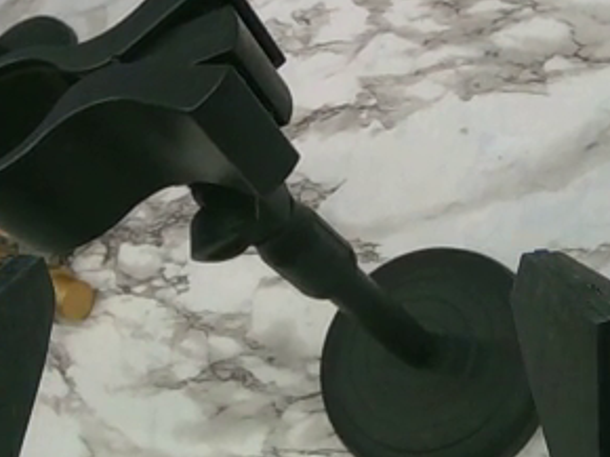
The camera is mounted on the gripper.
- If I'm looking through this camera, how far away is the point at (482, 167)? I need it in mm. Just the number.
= 422
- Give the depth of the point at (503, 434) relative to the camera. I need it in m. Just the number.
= 0.346
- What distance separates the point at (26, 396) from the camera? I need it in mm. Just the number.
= 138
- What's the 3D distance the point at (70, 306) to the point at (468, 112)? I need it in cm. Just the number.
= 25.8
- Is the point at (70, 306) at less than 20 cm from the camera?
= No
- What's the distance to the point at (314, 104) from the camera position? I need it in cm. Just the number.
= 50.1
